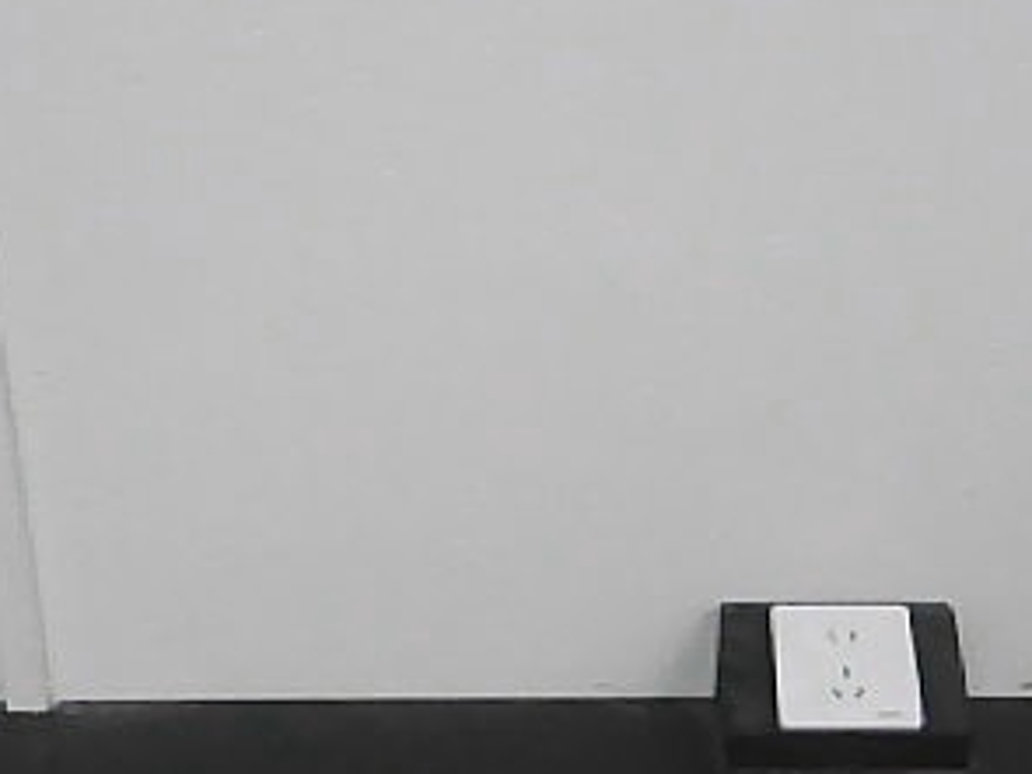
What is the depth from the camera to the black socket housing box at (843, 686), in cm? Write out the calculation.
Opposite edges: (843, 600), (843, 772)
Real size ≈ 10.8 cm
Size in pixels = 772 − 600 = 172 px
Focal length ≈ 1720 px
Distance from the camera = focal length × real size / size in pixels = 1720 × 10.8 / 172 = 108.0 cm
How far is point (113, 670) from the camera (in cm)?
109.1
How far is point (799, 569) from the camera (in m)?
1.071
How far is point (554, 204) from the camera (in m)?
0.975
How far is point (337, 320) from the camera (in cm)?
100.0
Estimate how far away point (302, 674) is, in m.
1.097
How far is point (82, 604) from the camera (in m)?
1.071
